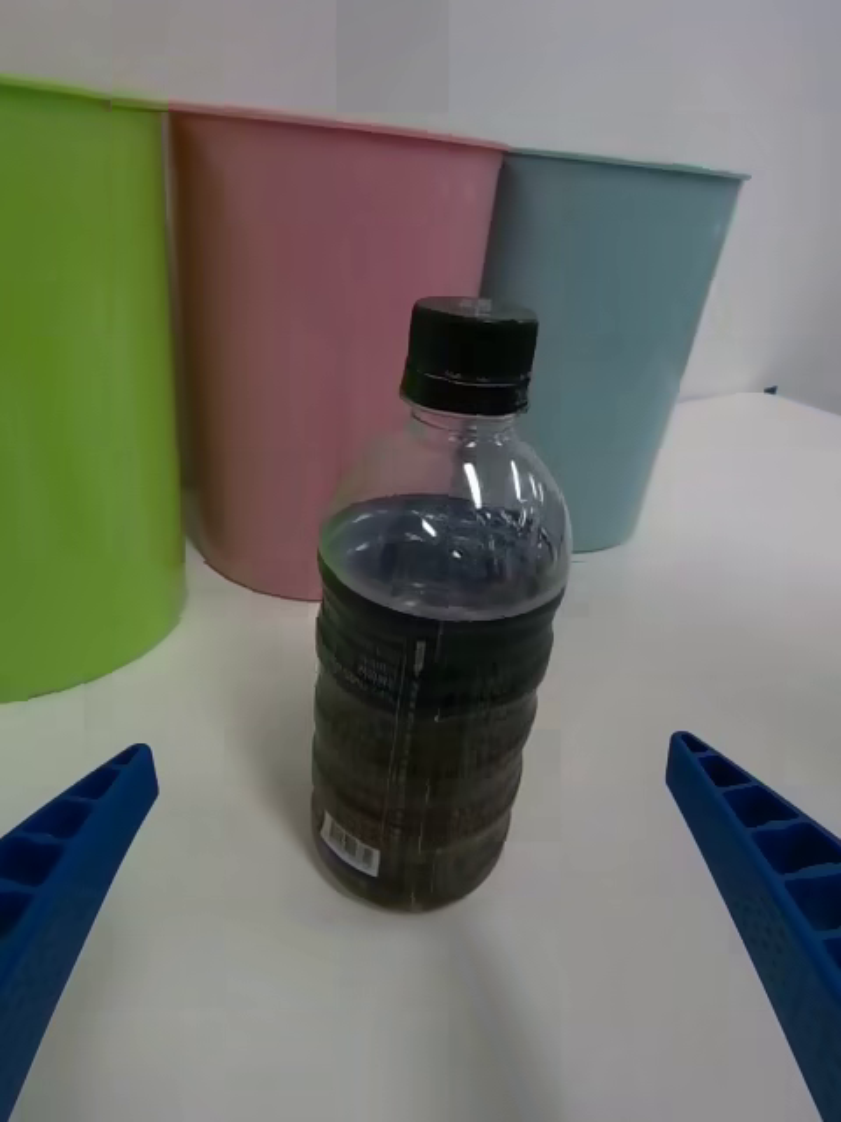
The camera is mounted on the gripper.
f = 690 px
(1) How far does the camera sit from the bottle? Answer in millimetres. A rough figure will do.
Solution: ~170 millimeters
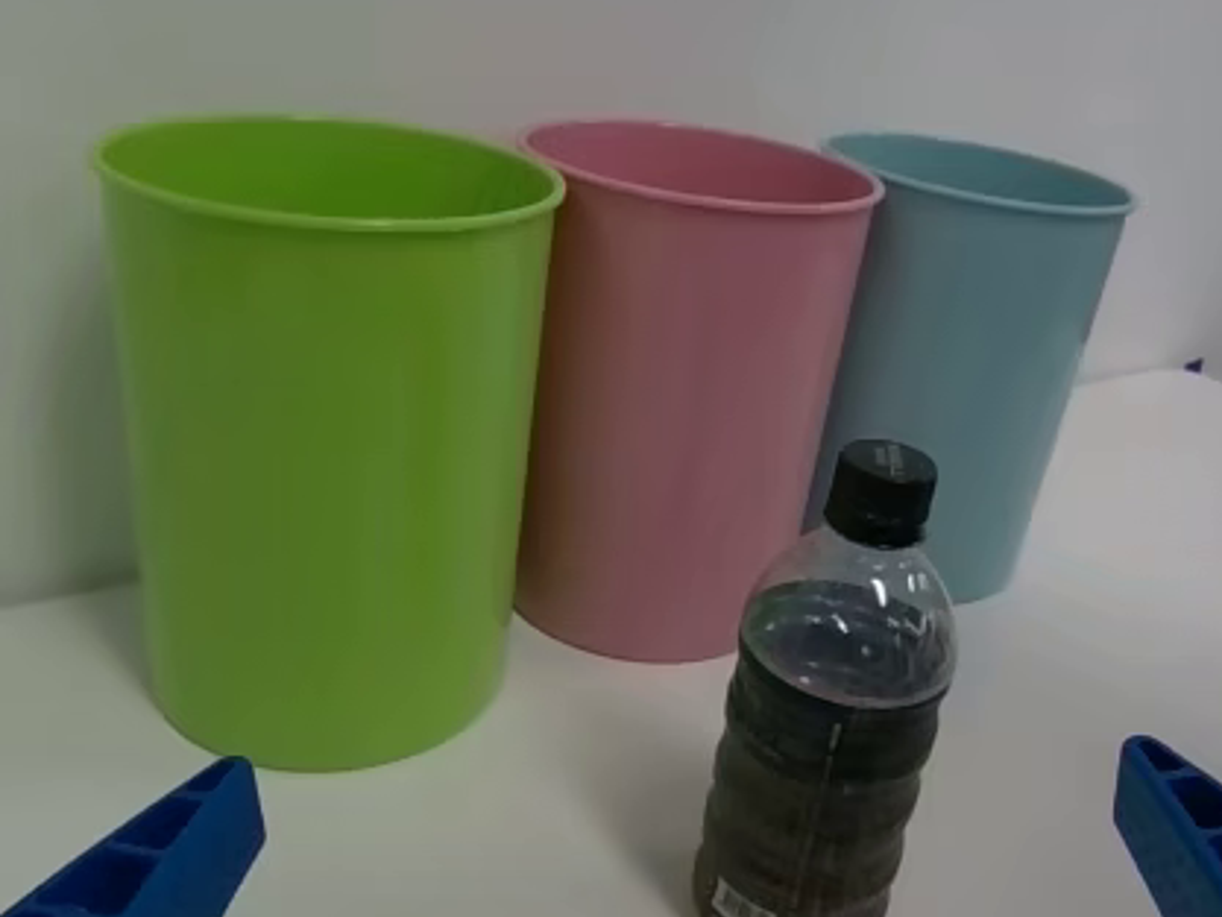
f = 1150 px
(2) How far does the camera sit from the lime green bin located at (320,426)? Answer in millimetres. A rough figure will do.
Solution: ~384 millimeters
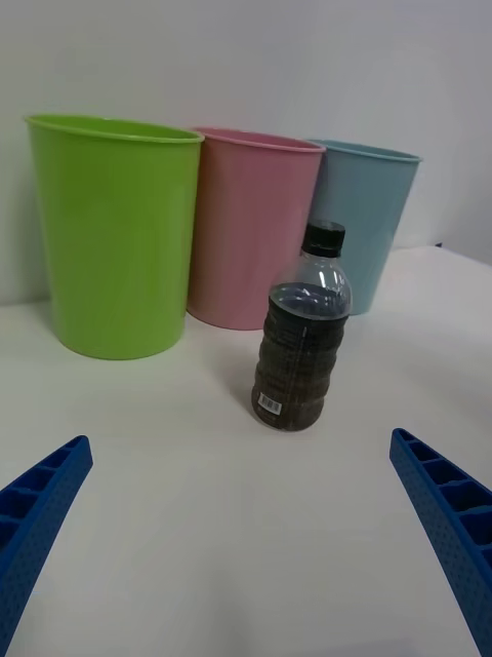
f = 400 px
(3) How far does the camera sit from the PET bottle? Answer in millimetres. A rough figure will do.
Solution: ~322 millimeters
